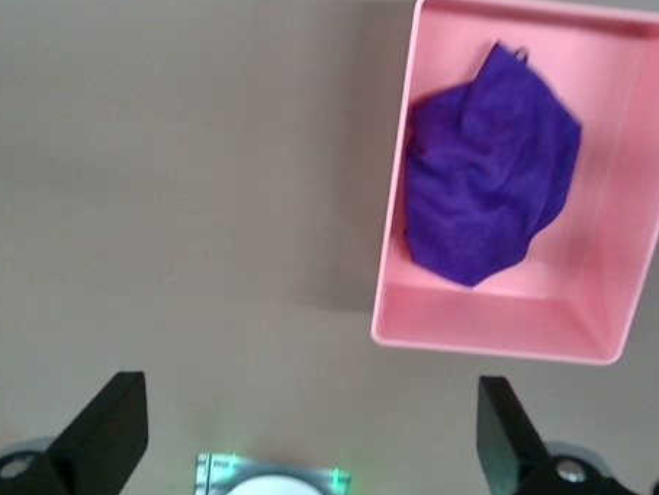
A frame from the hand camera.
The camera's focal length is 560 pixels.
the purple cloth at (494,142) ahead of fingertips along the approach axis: 38.8 centimetres
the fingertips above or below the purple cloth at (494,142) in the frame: below
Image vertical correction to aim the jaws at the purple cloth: up
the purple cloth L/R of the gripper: right
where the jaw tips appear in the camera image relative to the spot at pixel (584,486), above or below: above
